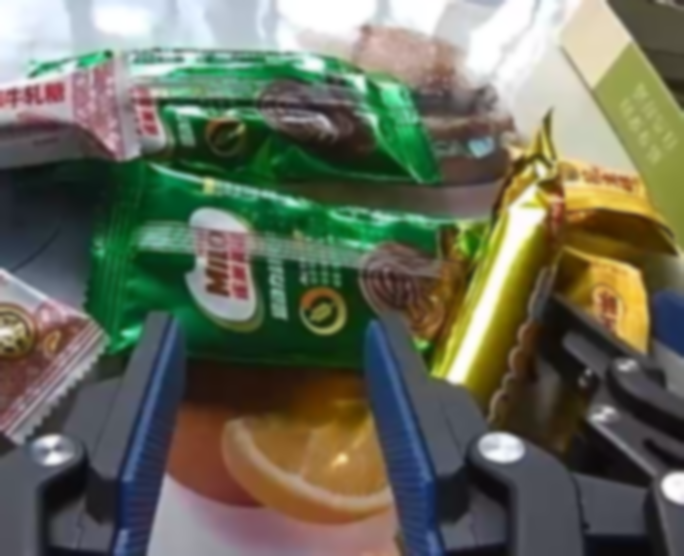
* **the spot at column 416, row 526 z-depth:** 79 mm
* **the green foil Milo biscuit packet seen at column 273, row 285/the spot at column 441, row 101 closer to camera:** the green foil Milo biscuit packet seen at column 273, row 285
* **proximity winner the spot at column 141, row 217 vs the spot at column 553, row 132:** the spot at column 141, row 217
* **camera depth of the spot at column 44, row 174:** 149 mm
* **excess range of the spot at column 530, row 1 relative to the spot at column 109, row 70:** 152 mm
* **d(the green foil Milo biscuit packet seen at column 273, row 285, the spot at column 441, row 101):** 118 mm
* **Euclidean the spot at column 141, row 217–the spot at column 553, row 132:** 178 mm
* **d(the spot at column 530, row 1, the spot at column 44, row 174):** 269 mm
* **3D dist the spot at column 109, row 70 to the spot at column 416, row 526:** 135 mm
